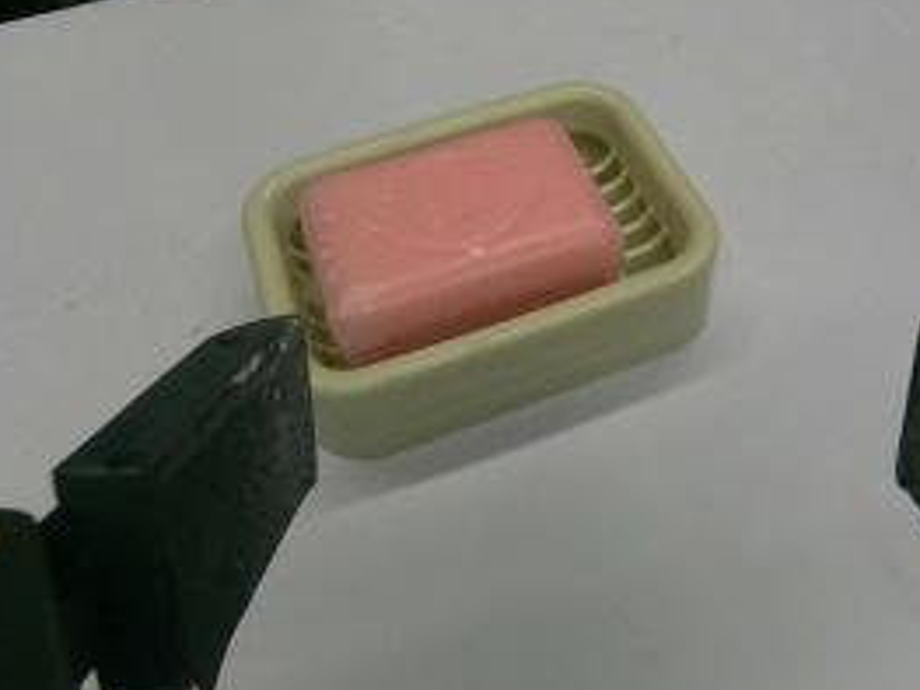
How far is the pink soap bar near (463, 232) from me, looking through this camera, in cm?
Maybe 19.1 cm.
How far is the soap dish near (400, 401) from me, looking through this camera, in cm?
Maybe 18.9 cm.
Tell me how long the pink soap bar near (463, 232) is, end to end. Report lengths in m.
About 0.074 m.
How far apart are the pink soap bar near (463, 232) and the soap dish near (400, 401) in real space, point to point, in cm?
Straight line: 4.5 cm.
